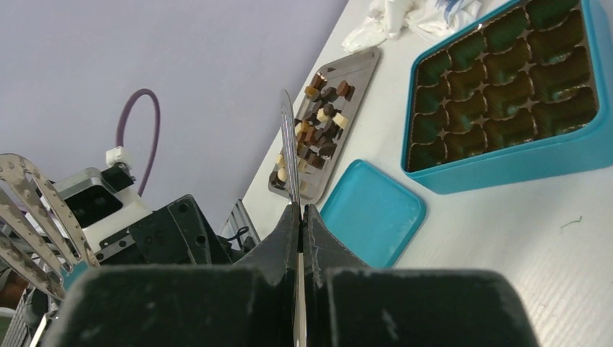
What's the straight distance from the spot at column 305, row 105 over to the spot at column 47, row 53?
[A] 289 mm
[B] 593 mm
[C] 141 mm
B
What's the straight distance from the spot at column 478, row 186 over to the spot at column 93, row 33?
[A] 1335 mm
[B] 835 mm
B
What's the straight distance from the spot at column 194, row 73 over to the spot at column 566, row 170?
[A] 429 mm
[B] 233 mm
[C] 792 mm
[D] 126 mm
C
What's the camera depth reading for the spot at column 305, row 105?
[A] 812 mm
[B] 434 mm
[C] 1518 mm
A
Which lies at a shorter distance from the camera: the spot at column 566, row 170 or the spot at column 93, row 33?
[A] the spot at column 566, row 170
[B] the spot at column 93, row 33
A
Can you tell how far the spot at column 194, row 73 is from the camera?
[A] 811 mm
[B] 1428 mm
[C] 2515 mm
A
How far from the camera would you say the spot at column 47, row 53 is?
[A] 687 mm
[B] 347 mm
A
